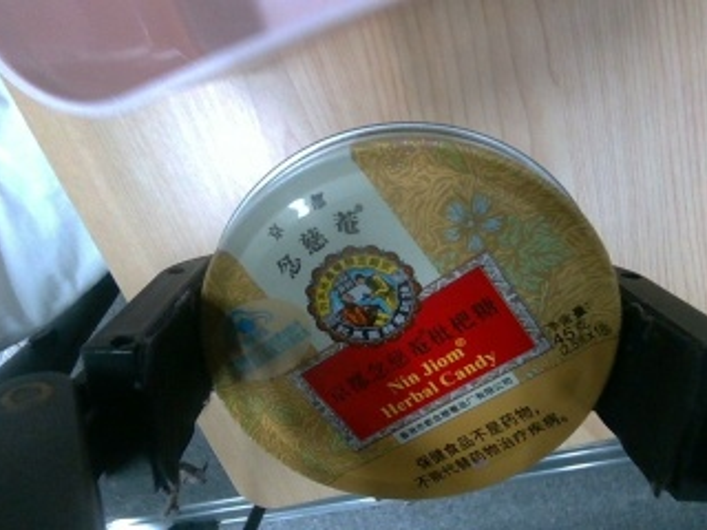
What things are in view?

A round gold tin with a red label, a pink plastic-looking container, a light wooden surface and black gripper fingers are in view.

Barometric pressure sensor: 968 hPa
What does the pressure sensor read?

The pressure sensor reads 968 hPa.

what depth is the surface at x=383, y=151 at
Use millimetres. Write numbers in words.

Sixty-nine millimetres.

Where along the depth axis is the Nin Jiom herbal candy tin at x=416, y=308, counting from the camera in millimetres? Write numbers in words.

Seventy-eight millimetres.

Distance to the surface at x=252, y=497 exceeds distance to the surface at x=476, y=467 by how much in millimetres? Write numbers in words.

Two hundred fifty-three millimetres.

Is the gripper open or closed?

Open, around the tin

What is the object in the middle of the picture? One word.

Tin

